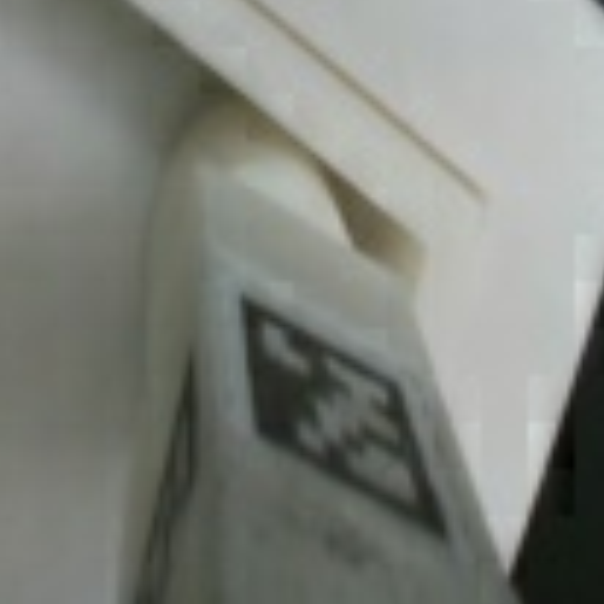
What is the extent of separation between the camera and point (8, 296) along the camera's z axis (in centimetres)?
15.4

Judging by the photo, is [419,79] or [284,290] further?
[419,79]

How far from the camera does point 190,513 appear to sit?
3.04 inches

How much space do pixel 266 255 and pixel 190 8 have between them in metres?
0.024

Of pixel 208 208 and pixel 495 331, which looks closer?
pixel 208 208

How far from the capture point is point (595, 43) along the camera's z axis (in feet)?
0.445

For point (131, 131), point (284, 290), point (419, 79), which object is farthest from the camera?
point (131, 131)

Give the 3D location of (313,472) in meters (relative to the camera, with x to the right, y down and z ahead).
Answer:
(0.001, 0.008, 0.078)

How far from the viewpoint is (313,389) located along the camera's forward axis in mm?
85

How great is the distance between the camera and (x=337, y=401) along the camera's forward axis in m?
0.085

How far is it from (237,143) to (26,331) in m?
0.044

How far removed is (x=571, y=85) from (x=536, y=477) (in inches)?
1.40

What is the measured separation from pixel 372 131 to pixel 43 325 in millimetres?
61

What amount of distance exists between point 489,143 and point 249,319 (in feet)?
0.171

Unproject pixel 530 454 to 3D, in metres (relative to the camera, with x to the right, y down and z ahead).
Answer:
(0.035, 0.013, 0.147)

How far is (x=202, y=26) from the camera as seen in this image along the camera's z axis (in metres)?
0.125

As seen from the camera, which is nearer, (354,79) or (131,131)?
(354,79)

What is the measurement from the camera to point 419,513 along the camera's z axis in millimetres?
80

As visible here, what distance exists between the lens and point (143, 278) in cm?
15.6

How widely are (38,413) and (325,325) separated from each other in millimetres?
70

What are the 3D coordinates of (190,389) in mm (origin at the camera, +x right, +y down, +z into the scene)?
(-10, 5, 86)

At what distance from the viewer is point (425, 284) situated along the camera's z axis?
0.138 m

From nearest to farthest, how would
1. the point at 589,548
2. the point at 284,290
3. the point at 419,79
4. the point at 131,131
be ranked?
the point at 284,290 → the point at 419,79 → the point at 131,131 → the point at 589,548
